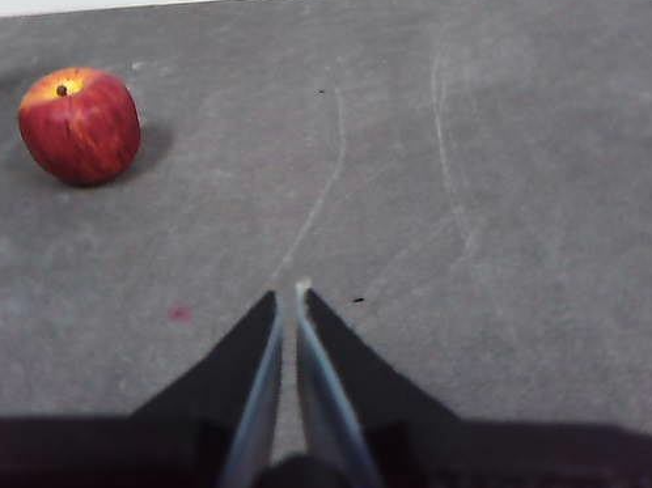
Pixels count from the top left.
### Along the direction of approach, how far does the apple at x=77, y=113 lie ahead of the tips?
23.6 centimeters.

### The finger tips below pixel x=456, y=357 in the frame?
No.

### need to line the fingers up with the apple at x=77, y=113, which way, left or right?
Left.

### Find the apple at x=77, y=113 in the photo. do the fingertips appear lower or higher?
Lower.

